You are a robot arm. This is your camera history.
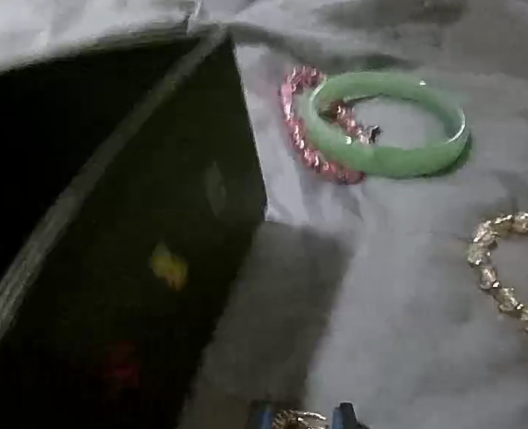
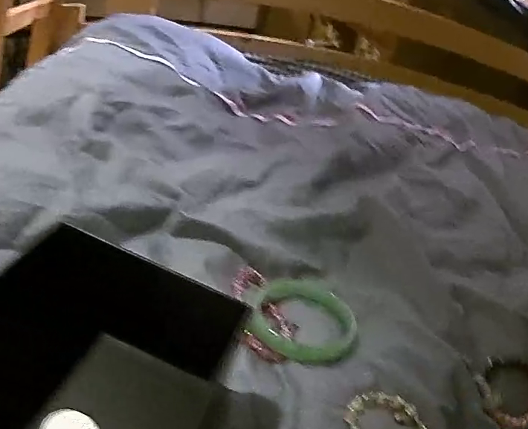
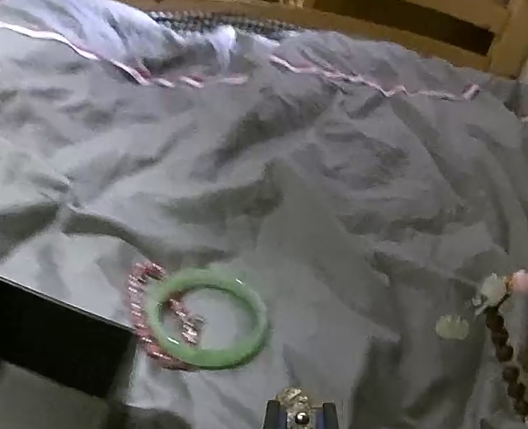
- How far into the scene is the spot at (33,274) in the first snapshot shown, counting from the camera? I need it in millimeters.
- ~66 millimetres
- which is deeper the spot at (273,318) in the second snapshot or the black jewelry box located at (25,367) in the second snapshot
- the spot at (273,318) in the second snapshot
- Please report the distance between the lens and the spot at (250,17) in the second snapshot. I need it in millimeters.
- ~1882 millimetres
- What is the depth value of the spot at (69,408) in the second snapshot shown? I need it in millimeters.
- ~206 millimetres
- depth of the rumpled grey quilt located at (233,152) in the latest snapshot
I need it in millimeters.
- ~405 millimetres
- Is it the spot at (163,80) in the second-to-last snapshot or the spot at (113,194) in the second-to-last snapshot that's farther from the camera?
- the spot at (163,80) in the second-to-last snapshot
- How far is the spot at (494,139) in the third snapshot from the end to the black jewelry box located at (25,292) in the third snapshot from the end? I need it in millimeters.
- ~187 millimetres
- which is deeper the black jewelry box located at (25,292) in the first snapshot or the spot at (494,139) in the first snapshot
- the spot at (494,139) in the first snapshot
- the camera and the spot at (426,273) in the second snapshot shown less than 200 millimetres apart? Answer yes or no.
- no
